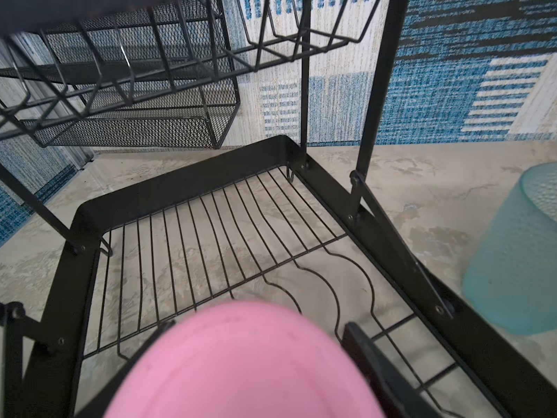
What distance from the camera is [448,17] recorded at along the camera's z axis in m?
0.326

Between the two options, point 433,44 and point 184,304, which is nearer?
point 184,304

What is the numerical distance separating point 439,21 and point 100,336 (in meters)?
0.539

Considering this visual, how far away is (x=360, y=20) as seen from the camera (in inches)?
13.34

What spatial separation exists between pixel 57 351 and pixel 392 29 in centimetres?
32.8

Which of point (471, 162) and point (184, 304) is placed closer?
point (184, 304)

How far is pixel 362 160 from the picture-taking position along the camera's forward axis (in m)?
0.193

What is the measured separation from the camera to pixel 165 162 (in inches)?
17.19

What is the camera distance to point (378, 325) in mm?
213

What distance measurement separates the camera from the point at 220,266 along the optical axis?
0.845 feet

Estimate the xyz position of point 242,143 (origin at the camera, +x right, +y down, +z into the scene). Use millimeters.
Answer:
(-79, -132, 492)

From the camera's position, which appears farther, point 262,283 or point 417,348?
point 262,283

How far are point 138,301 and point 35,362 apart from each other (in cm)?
8.2

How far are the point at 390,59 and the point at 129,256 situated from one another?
0.315 metres

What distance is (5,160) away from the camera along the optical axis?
0.386m

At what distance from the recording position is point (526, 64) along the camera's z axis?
13.77 inches

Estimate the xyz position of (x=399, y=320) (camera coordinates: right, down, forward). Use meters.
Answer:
(0.104, 0.090, 0.215)
